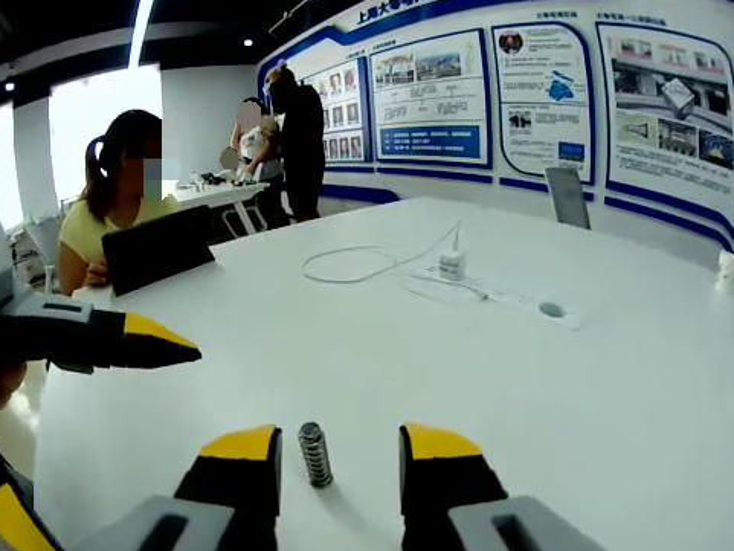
Of the spot at pixel (316, 46) and the table near (214, 342), which is a longer way from the camera?
(A) the table near (214, 342) (B) the spot at pixel (316, 46)
(B) the spot at pixel (316, 46)
When you look at this picture and think about how far things are from the camera, which would you say is nearer, the pin near (313, 454) or the spot at pixel (482, 127)?
(A) the pin near (313, 454) (B) the spot at pixel (482, 127)
(A) the pin near (313, 454)
The table near (214, 342) to the pin near (313, 454), how far?
(A) 0.34 meters (B) 0.23 meters (C) 0.16 meters (D) 0.11 meters
(B) 0.23 meters
the depth at the spot at pixel (354, 78)?
(A) 1.28 meters (B) 2.71 meters
(B) 2.71 meters
